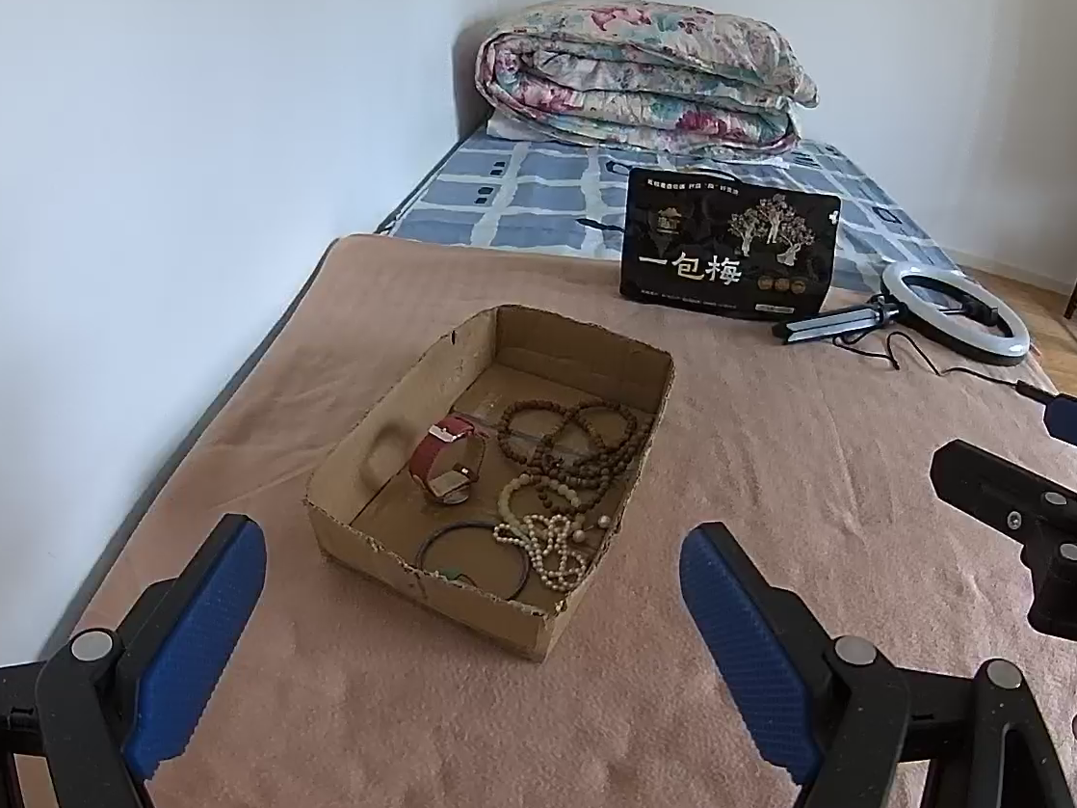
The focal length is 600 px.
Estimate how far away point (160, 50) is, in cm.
35.8
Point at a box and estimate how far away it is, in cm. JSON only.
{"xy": [504, 355], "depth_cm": 53.1}
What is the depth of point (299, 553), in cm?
37.4
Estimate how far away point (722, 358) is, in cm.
55.0
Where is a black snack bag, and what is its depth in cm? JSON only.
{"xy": [707, 242], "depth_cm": 58.0}
